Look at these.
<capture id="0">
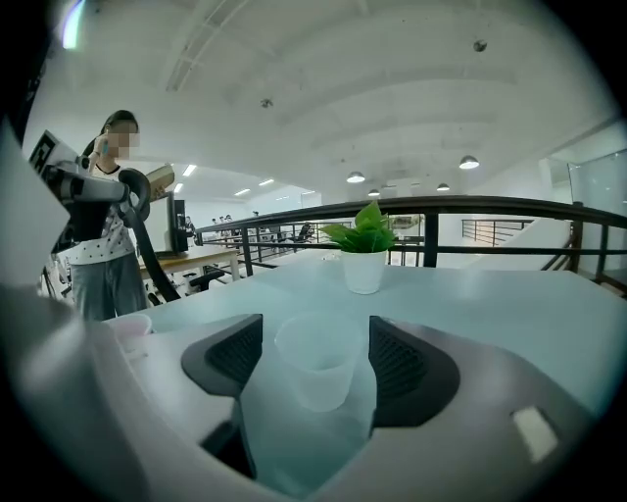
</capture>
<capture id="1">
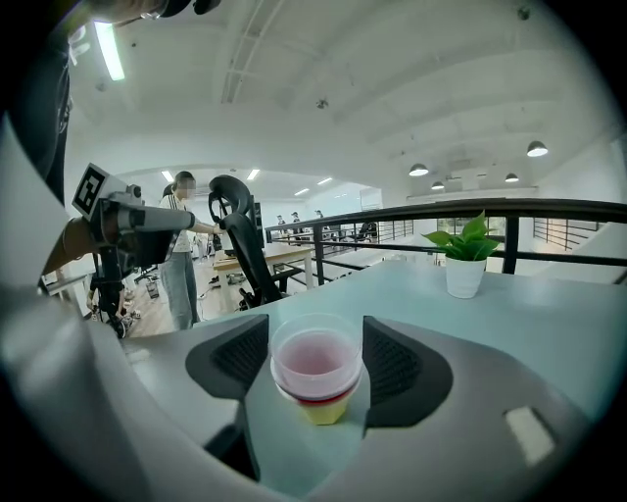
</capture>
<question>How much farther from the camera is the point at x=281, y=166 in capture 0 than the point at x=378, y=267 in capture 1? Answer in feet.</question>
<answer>10.1 ft</answer>
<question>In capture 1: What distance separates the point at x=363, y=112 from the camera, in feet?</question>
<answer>9.1 ft</answer>
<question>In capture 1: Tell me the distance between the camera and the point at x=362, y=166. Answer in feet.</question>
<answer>13.7 ft</answer>
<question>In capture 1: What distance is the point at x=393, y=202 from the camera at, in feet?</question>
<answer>18.7 ft</answer>
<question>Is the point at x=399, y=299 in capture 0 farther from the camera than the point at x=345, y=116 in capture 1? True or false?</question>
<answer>false</answer>
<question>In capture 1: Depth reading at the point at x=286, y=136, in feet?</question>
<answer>8.9 ft</answer>
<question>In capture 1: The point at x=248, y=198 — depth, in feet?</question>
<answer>1.5 ft</answer>
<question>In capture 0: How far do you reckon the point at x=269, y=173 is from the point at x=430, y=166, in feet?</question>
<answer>17.4 ft</answer>
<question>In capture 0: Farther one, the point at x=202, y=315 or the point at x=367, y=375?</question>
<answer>the point at x=202, y=315</answer>
